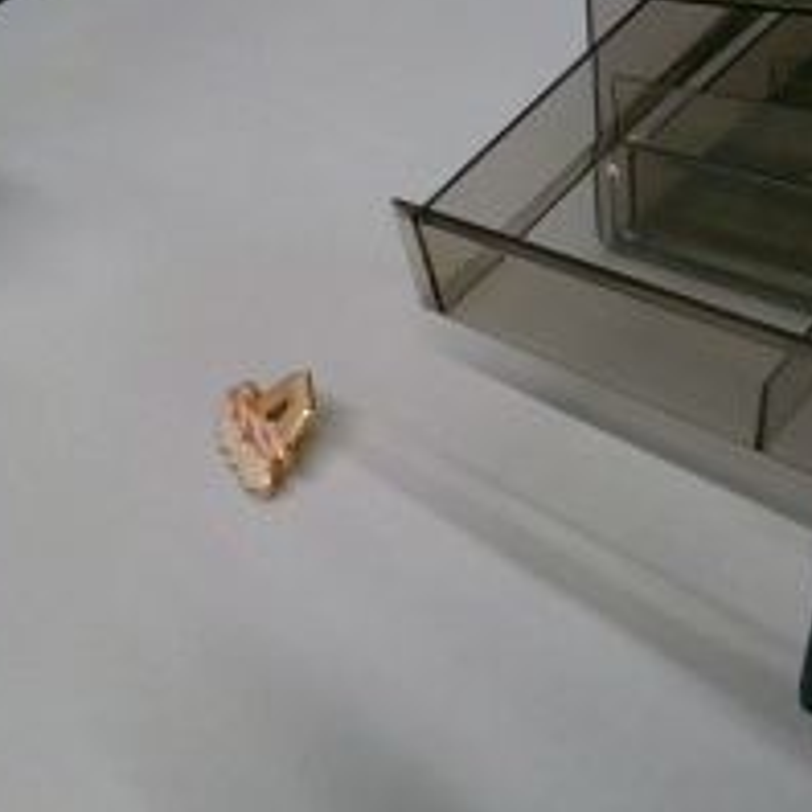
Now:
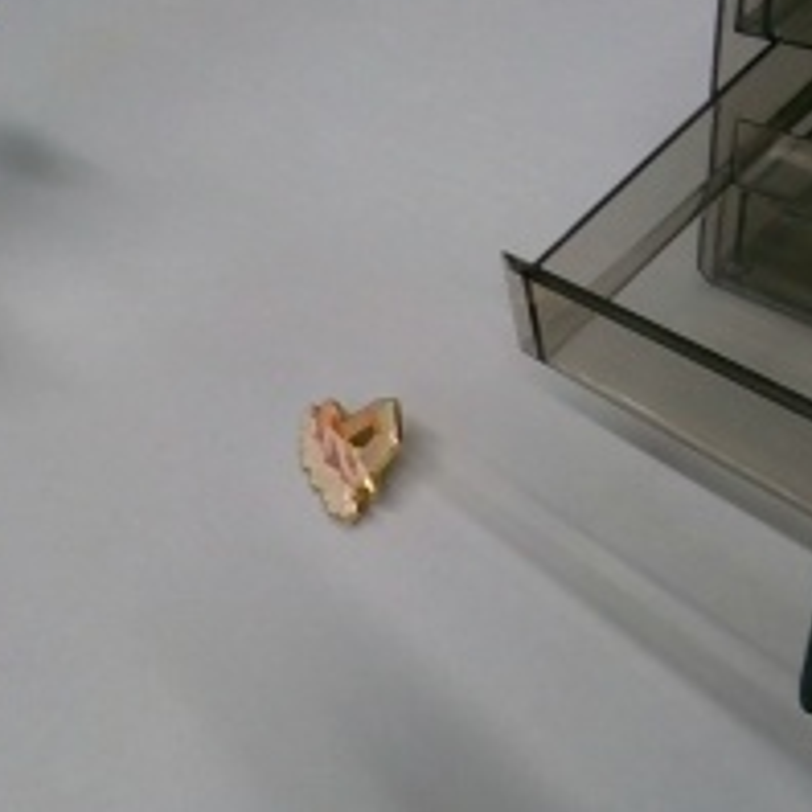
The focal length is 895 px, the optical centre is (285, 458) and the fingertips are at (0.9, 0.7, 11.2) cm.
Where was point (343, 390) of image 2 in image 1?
[259, 372]
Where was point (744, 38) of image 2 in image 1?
out of view
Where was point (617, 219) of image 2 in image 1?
[505, 166]
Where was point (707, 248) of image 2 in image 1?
[604, 215]
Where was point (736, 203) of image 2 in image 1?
[625, 164]
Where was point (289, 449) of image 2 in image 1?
[207, 431]
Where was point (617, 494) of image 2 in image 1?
[532, 450]
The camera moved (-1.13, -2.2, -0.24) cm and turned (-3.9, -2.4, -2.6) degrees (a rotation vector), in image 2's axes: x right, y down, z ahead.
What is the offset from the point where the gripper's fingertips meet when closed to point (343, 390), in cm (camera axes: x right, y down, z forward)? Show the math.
Same point in image 1: (259, 372)
Lens distortion: small
Corrected for the turn = (259, 372) rotated by (3.9, 2.4, 2.6) degrees = (302, 310)
Shift in y = 310 - 390 = -80 px
Pixels from centre = 310 - 458 = -148 px
Depth = (focal length * move down - pixels from centre * move ahead) / shift = (895 * (-2.2) - (-148) * (-0.24)) / (-80) = (-1969 - 35.52) / (-80) = -2004.52 / (-80) = 25.1 cm
Right of the camera = (x - centre x) * depth / focal length = (343 - 285) * 25.1 / 895 = 1.6 cm
Down from the camera = (y - centre y) * depth / focal length = (390 - 458) * 25.1 / 895 = -1.9 cm
From the fingertips = (right, down, depth) - fingertips = (1.6, -1.9, 25.1) - (0.9, 0.7, 11.2) = (0.7, -2.6, 13.9) cm
Would the fingertips close on that exact spot? no
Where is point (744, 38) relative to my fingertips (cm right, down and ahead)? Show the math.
Same point in image 1: out of view, so can't triangulate
Depth ≈ 18.4 cm
Right of the camera = (x - centre x) * depth / focal length = (744 - 285) * 18.4 / 895 = 9.4 cm
Down from the camera = (y - centre y) * depth / focal length = (38 - 458) * 18.4 / 895 = -8.6 cm
From the fingertips = (right, down, depth) - fingertips = (9.4, -8.6, 18.4) - (0.9, 0.7, 11.2) = (8.5, -9.3, 7.2) cm
Would the fingertips close on that exact spot? no
